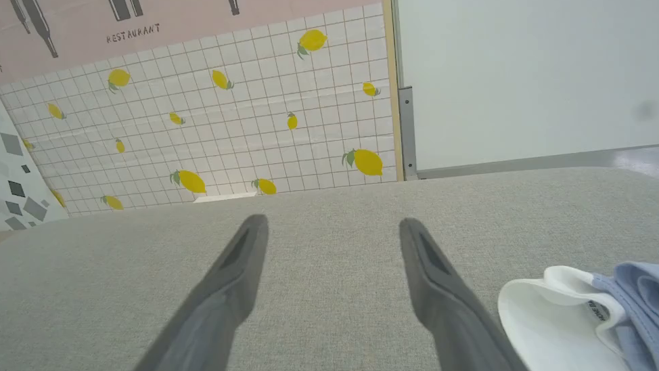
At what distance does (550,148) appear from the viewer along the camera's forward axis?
1.127 meters

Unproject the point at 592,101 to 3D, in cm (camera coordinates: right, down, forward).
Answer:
(81.9, -26.2, 104.7)

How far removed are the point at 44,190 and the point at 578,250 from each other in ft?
5.278

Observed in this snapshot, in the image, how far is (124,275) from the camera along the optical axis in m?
0.377

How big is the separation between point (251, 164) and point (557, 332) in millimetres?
953

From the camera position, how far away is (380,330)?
0.840 ft

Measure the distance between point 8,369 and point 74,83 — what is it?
101.8 cm

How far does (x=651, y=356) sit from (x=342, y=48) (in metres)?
0.858

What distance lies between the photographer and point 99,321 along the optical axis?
0.315m

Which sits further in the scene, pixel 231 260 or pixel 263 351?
pixel 263 351

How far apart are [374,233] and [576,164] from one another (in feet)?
3.627

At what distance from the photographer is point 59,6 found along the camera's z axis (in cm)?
91.3

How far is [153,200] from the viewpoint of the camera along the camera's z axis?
1.186 m

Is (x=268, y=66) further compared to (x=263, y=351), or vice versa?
(x=268, y=66)

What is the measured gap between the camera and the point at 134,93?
100.9 cm

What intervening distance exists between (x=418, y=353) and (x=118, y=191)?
4.153ft

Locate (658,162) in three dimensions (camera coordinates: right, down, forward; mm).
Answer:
(1102, -76, 1107)

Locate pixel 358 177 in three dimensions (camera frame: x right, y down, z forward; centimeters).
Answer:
(9.1, -2.3, 104.9)

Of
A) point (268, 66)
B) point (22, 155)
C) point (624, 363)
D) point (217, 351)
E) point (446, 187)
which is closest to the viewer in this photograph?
point (217, 351)

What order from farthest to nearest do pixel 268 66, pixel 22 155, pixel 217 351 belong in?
pixel 22 155, pixel 268 66, pixel 217 351

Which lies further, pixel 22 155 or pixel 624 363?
pixel 22 155

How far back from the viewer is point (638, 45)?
966 mm

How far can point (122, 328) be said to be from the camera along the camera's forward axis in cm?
30.3
